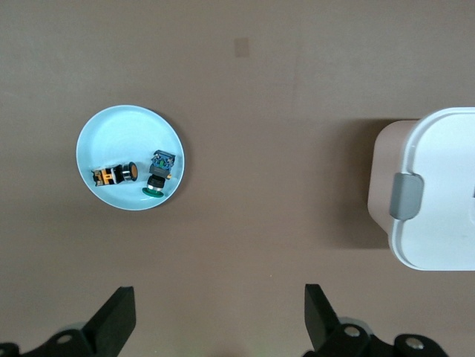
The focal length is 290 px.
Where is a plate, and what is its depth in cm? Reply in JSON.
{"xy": [122, 134], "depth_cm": 50.3}
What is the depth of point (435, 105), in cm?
51.2
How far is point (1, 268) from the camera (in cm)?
55.8
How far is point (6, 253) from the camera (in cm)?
55.1
